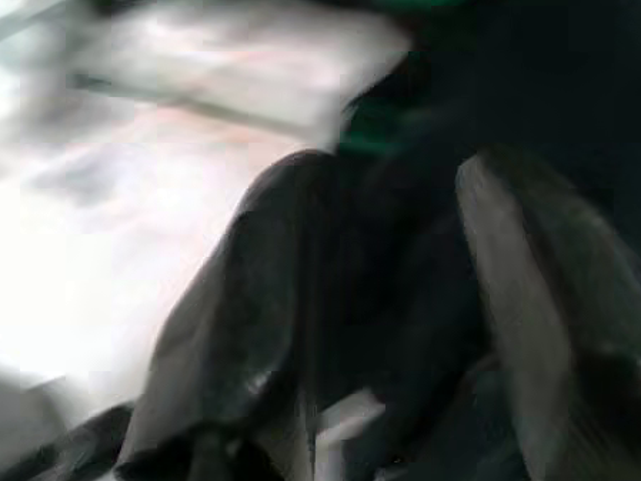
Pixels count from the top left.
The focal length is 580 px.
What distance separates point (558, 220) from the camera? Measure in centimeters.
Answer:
about 7.1 centimeters
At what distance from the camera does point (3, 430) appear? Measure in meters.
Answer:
about 0.424 meters
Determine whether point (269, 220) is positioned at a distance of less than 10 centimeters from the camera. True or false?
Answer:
true
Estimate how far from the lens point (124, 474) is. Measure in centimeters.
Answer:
about 8.0 centimeters
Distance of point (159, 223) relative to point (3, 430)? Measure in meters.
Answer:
about 0.501 meters
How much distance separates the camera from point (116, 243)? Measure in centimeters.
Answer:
about 88.6 centimeters
